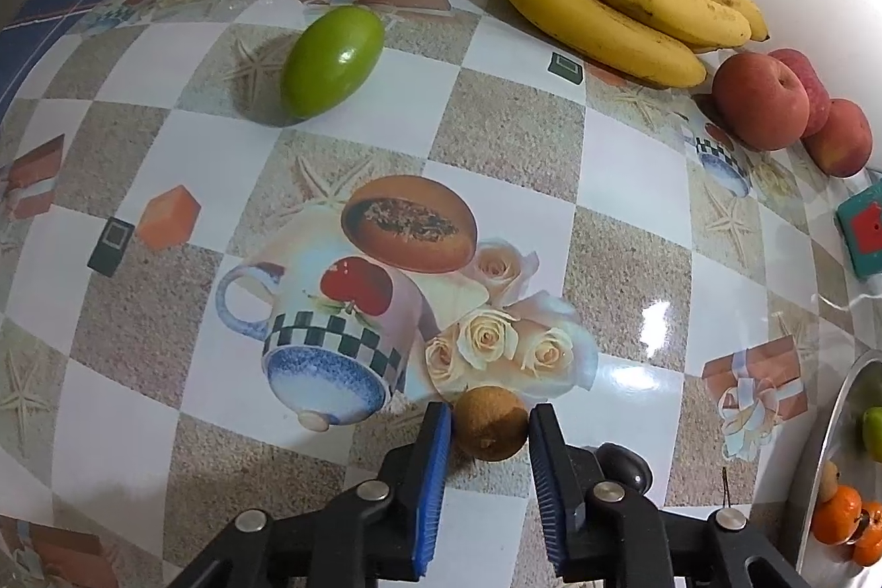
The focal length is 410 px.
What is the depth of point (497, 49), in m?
0.188
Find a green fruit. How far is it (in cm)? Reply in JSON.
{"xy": [332, 57], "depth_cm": 12.9}
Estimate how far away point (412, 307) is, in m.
0.146
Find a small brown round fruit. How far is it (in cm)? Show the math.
Position in the image: (490, 419)
Edge pixels: (490, 385), (490, 461)
Apparent size = 461 - 385 = 76 px
Real size: about 2.4 cm
Depth = focal length * real size / apparent size = 410 * 2.4 / 76 = 12.9 cm
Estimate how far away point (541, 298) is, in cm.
15.9
